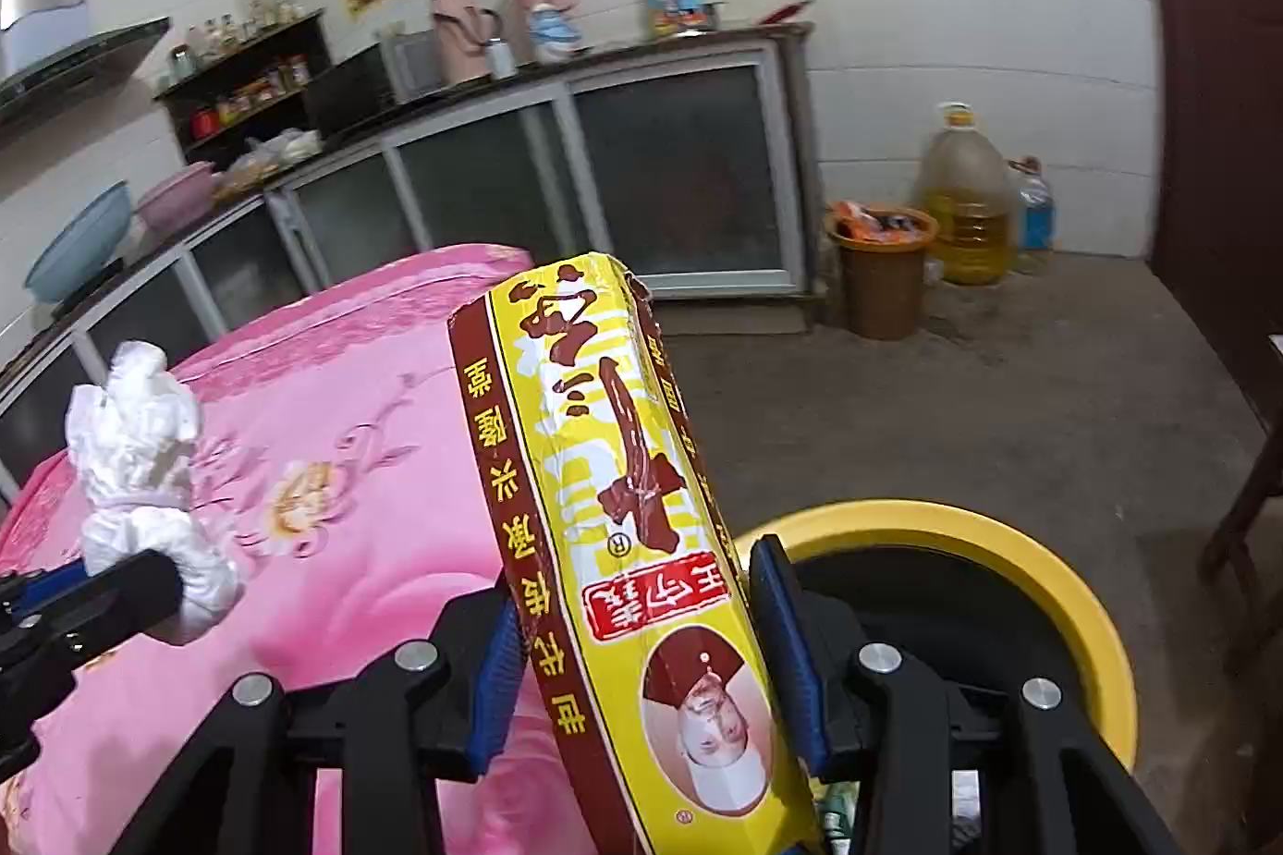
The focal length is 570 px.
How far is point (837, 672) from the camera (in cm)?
7.5
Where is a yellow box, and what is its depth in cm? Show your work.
Position in the image: (614, 543)
Opposite edges: (518, 607), (731, 541)
Apparent size = sqrt((731 - 518)^2 + (607 - 541)^2) = 223 px
True size ≈ 3.8 cm
Depth = focal length * true size / apparent size = 570 * 3.8 / 223 = 9.7 cm
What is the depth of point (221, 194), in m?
1.62
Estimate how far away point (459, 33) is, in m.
1.42
